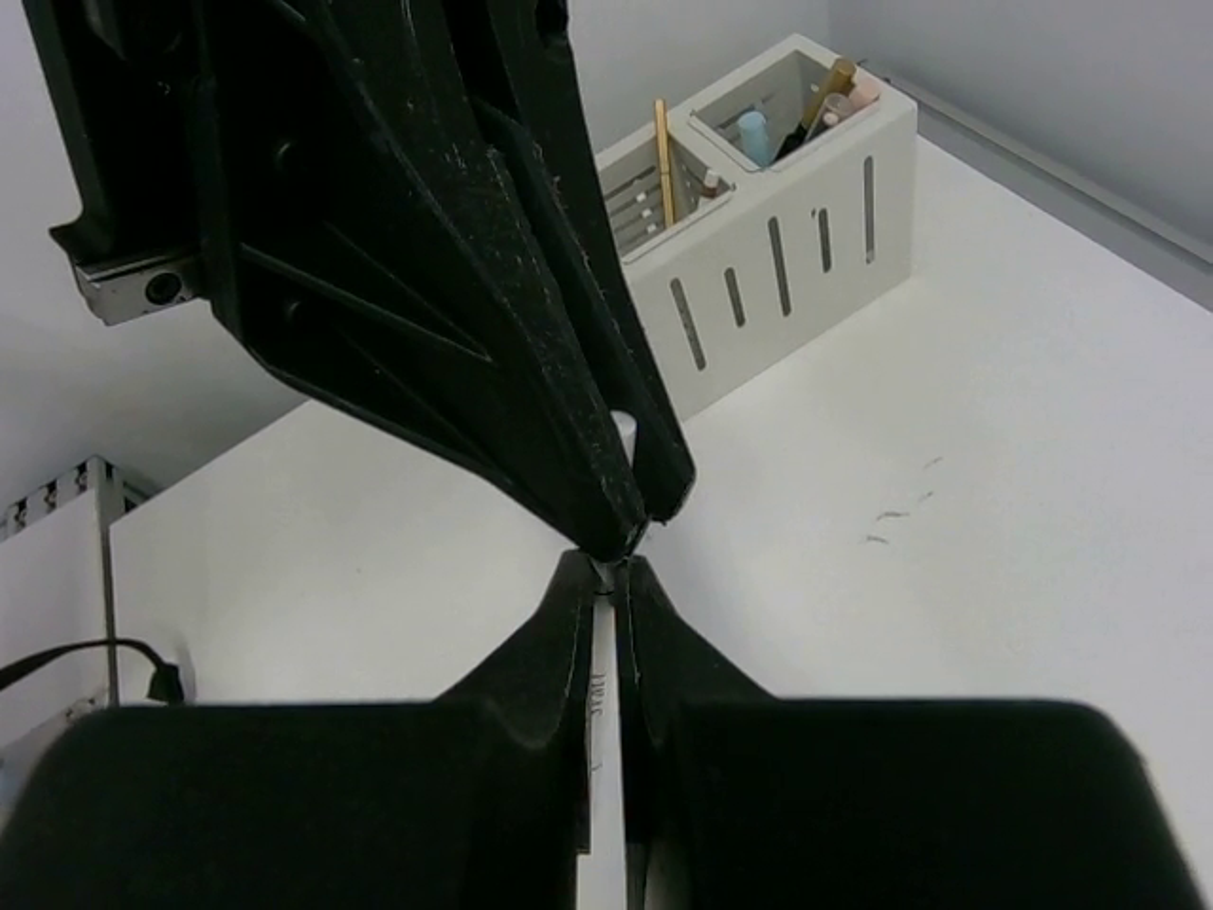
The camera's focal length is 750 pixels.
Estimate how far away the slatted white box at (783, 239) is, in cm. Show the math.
Actual size: about 16.3 cm
Edge pixels: (693, 97), (836, 323)
Size in the image = sqrt((836 - 693)^2 + (323 - 97)^2) = 267 px
Depth = focal length * actual size / size in the image = 750 * 16.3 / 267 = 45.8 cm
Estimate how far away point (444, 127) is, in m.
0.098
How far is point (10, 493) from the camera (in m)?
0.648
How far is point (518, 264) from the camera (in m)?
0.105
